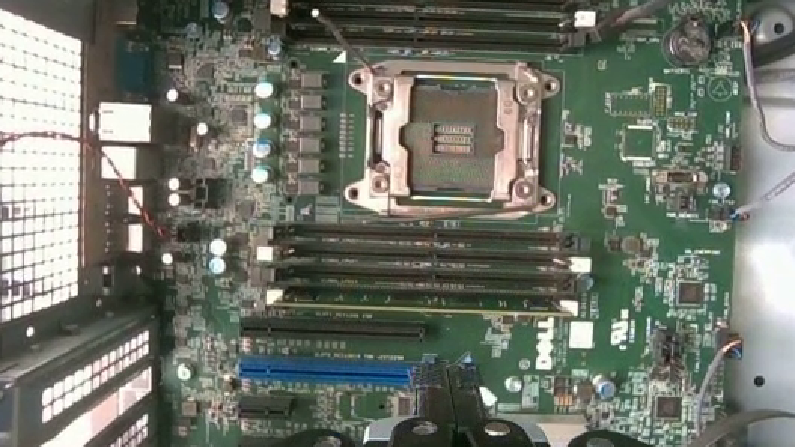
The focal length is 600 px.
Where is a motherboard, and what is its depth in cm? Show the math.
Location: (423, 173)
Endpoints: (158, 214), (732, 208)
Size in pixels = sqrt((732 - 158)**2 + (214 - 208)**2) = 574 px
Physical size ~ 28.7 cm
Depth = focal length * physical size / size in pixels = 600 * 28.7 / 574 = 30.0 cm
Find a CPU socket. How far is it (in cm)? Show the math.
Location: (450, 127)
Endpoints: (366, 137), (539, 143)
Size in pixels = sqrt((539 - 366)**2 + (143 - 137)**2) = 173 px
Physical size ~ 8.5 cm
Depth = focal length * physical size / size in pixels = 600 * 8.5 / 173 = 29.5 cm
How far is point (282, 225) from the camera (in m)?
0.29
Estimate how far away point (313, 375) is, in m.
0.29
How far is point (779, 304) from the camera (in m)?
0.32
